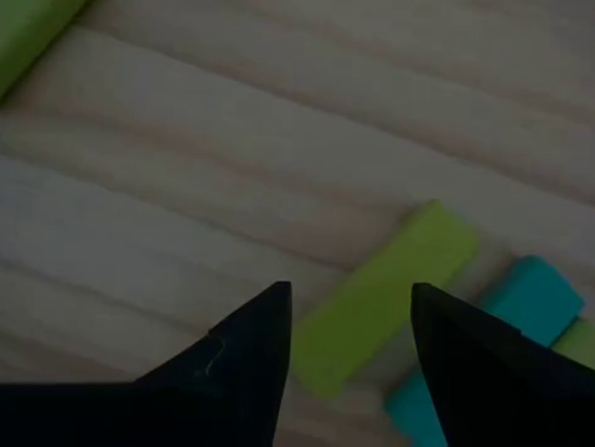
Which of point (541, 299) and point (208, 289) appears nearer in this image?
point (541, 299)

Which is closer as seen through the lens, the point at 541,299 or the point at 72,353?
the point at 541,299

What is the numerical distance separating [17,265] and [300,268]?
0.106 meters

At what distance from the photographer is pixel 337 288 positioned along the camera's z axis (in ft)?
0.469

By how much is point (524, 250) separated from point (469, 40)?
84 mm

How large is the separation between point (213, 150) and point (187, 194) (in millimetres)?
19

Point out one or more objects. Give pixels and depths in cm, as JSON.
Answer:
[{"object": "cyan block", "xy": [533, 298], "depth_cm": 13.0}, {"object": "yellow-green block", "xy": [383, 298], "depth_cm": 13.6}]

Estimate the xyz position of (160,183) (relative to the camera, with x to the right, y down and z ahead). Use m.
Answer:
(-0.052, -0.015, 0.155)

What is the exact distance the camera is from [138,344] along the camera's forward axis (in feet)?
0.493

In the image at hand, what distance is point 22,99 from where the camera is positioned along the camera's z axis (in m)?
0.160

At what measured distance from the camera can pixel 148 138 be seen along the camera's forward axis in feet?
0.514

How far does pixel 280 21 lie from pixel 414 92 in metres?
0.059

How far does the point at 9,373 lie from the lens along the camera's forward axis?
152 mm

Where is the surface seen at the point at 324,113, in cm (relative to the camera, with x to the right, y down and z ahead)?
(1.0, -4.2, 15.4)

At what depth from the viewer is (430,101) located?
153mm

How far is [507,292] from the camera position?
0.133 m

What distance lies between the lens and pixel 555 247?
14.6 cm
